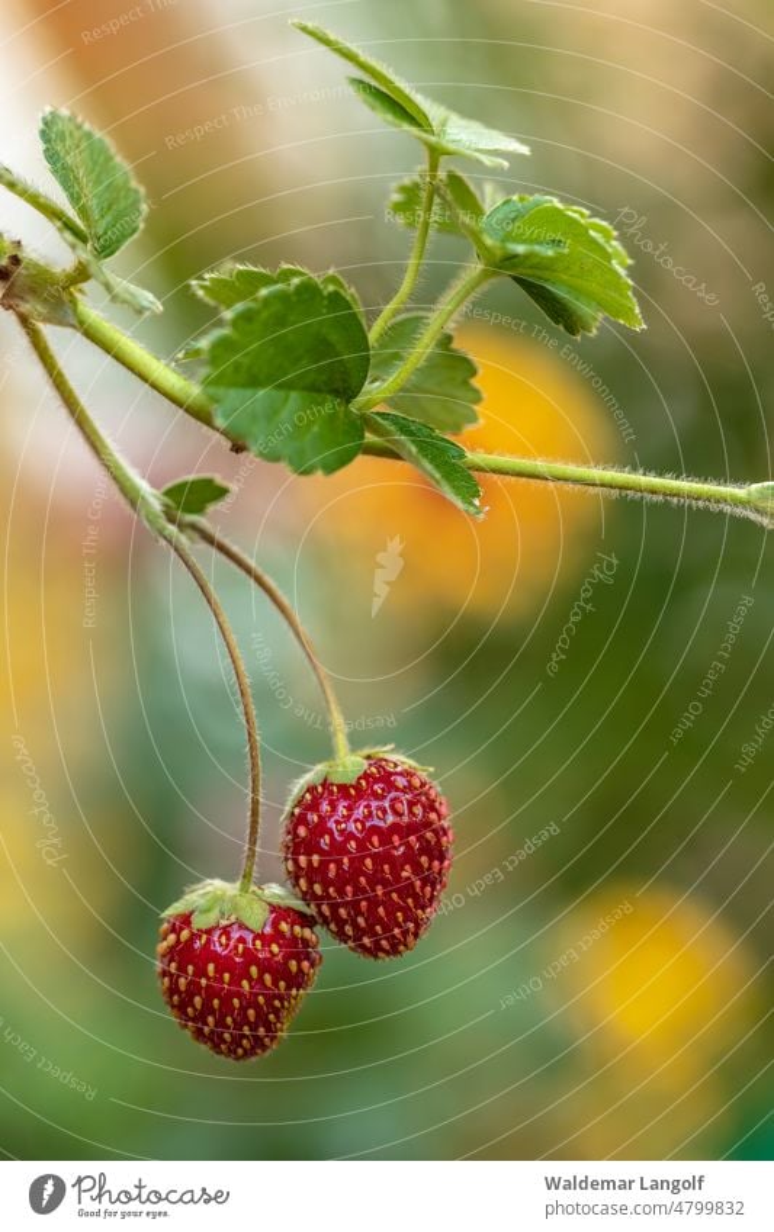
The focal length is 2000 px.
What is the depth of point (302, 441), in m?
0.17
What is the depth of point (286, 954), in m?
0.20
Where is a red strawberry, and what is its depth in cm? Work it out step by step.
Position in the image: (369, 851)
Endpoints: (356, 755), (385, 957)
Size in the image = √((385 − 356)² + (957 − 755)²) = 204 px
Physical size ≈ 2.0 cm
Distance = focal length × physical size / size in the image = 2000 × 2.0 / 204 = 19.6 cm
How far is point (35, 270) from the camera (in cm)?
17.7
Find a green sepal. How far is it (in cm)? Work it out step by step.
Position in the image: (231, 904)
Endpoints: (161, 913), (302, 903)
Size in the image = √((302 − 161)² + (913 − 903)²) = 141 px
Physical size ≈ 1.4 cm
Distance = focal length × physical size / size in the image = 2000 × 1.4 / 141 = 19.9 cm
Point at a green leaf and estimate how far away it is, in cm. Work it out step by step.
Position in the image: (416, 108)
Endpoints: (291, 23), (506, 166)
Size in the image = √((506 − 291)² + (166 − 23)²) = 258 px
Physical size ≈ 2.2 cm
Distance = focal length × physical size / size in the image = 2000 × 2.2 / 258 = 17.1 cm
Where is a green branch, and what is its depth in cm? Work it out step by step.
Position in the image: (475, 459)
Endpoints: (28, 325), (771, 505)
Size in the image = √((771 − 28)² + (505 − 325)²) = 764 px
Physical size ≈ 6.6 cm
Distance = focal length × physical size / size in the image = 2000 × 6.6 / 764 = 17.3 cm
